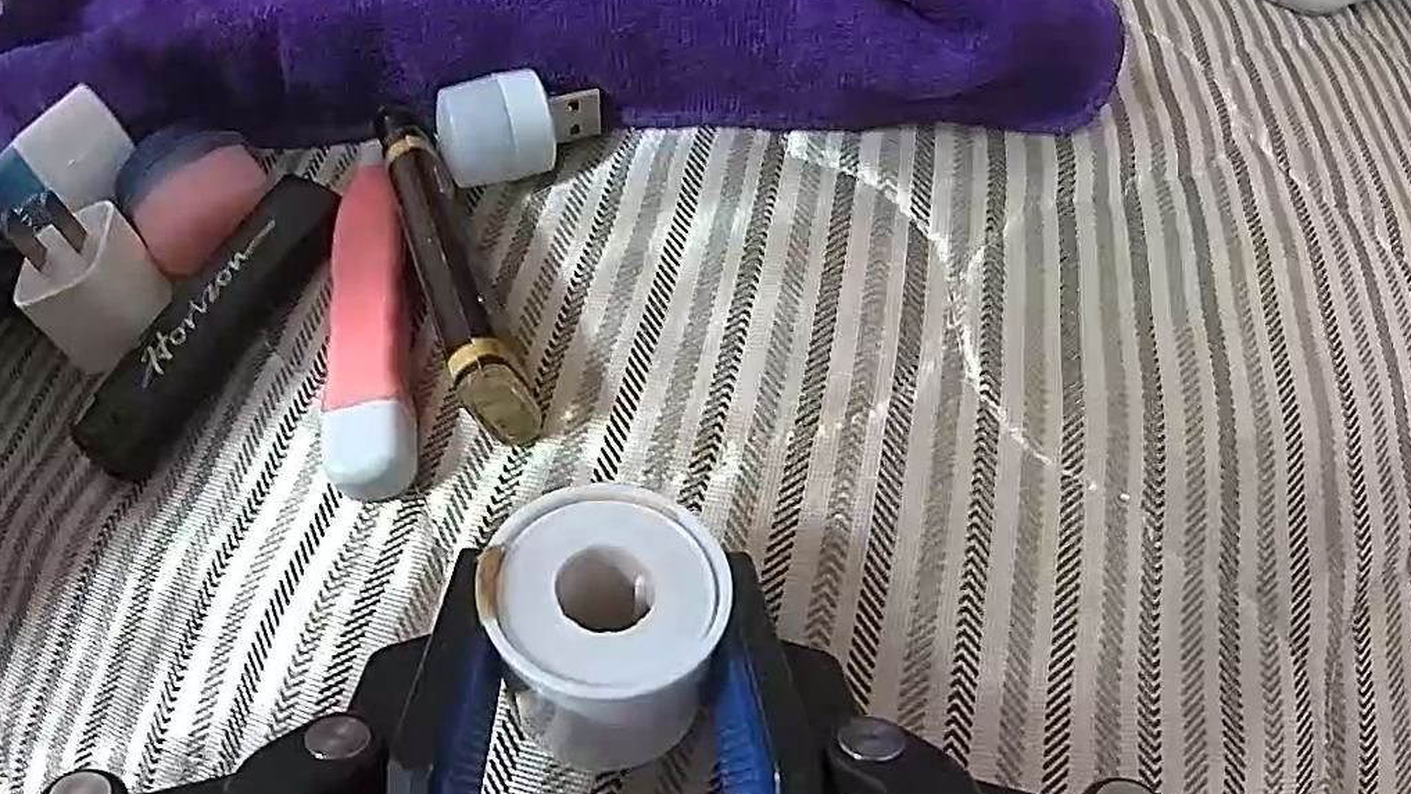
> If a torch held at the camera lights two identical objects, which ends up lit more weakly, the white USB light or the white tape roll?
the white USB light
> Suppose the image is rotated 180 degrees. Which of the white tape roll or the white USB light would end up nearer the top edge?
the white tape roll
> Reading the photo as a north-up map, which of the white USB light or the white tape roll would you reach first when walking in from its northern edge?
the white USB light
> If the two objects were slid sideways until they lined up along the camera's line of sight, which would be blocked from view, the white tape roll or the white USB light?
the white USB light
